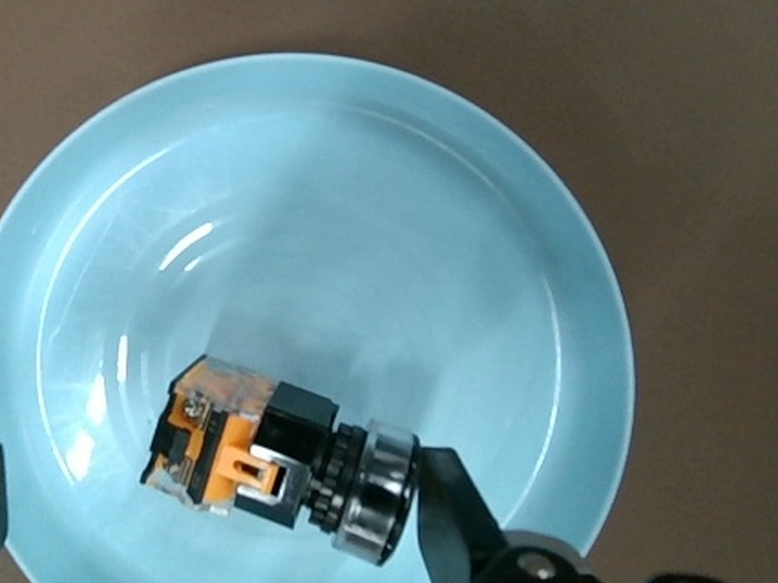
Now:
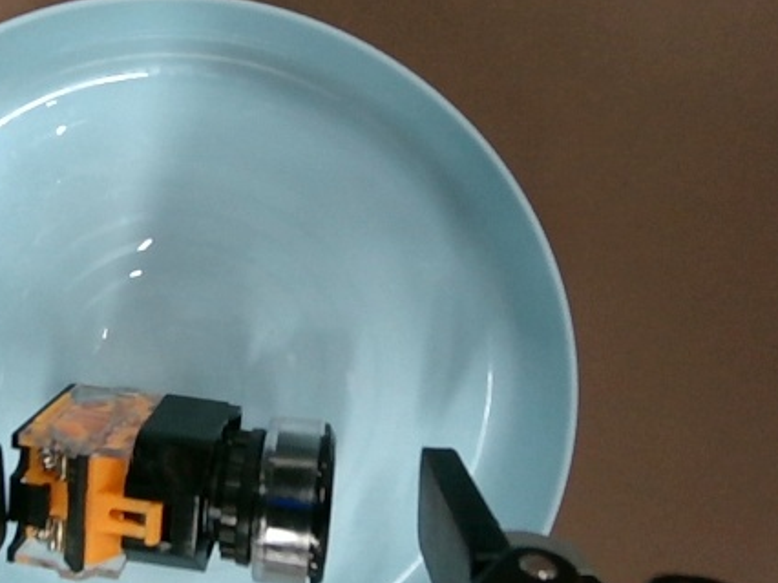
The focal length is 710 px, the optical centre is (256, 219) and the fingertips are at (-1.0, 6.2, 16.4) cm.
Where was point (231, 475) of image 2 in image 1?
[335, 457]
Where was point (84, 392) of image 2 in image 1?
[213, 363]
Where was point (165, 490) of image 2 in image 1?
[283, 456]
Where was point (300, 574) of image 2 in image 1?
[375, 550]
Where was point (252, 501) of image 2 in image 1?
[350, 482]
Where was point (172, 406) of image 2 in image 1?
[287, 391]
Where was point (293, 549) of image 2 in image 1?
[375, 528]
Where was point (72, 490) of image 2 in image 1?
[208, 438]
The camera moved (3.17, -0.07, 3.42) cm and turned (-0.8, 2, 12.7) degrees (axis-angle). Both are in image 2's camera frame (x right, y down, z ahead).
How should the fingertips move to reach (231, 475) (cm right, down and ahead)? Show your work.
Same point in image 1: (335, 457)
Lens distortion: small
Corrected for the turn = (335, 457) rotated by (0.8, -2, -12.7) degrees = (359, 425)
Disparity in x = 359 - 231 = 128 px
Pixels from centre = 359 - 256 = 103 px
Depth = (focal length · move right - pixels from centre · move ahead) / disparity = (710 · 3.17 - 103 · 3.42) / 128 = (2250.7 - 352.26) / 128 = 1898.44 / 128 = 14.8 cm
Right of the camera = (x - centre x) · depth / focal length = (231 - 256) · 14.8 / 710 = -0.5 cm
Down from the camera = (y - centre y) · depth / focal length = (475 - 219) · 14.8 / 710 = 5.3 cm
Offset = (right, down, depth) - fingertips = (-0.5, 5.3, 14.8) - (-1.0, 6.2, 16.4) = (0.5, -0.9, -1.6) cm
Between the fingers? yes
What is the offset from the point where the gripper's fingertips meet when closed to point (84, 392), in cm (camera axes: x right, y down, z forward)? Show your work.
Same point in image 1: (213, 363)
Lens distortion: small
Corrected for the turn = (213, 363) rotated by (0.8, -2, -12.7) degrees = (220, 362)
Disparity in x = 220 - 84 = 136 px
Pixels from centre = 220 - 256 = -36 px
Depth = (focal length · move right - pixels from centre · move ahead) / disparity = (710 · 3.17 - (-36) · 3.42) / 136 = (2250.7 - (-123.12)) / 136 = 2373.82 / 136 = 17.5 cm
Right of the camera = (x - centre x) · depth / focal length = (84 - 256) · 17.5 / 710 = -4.2 cm
Down from the camera = (y - centre y) · depth / focal length = (392 - 219) · 17.5 / 710 = 4.3 cm
Offset = (right, down, depth) - fingertips = (-4.2, 4.3, 17.5) - (-1.0, 6.2, 16.4) = (-3.2, -1.9, 1.1) cm
Between the fingers? no
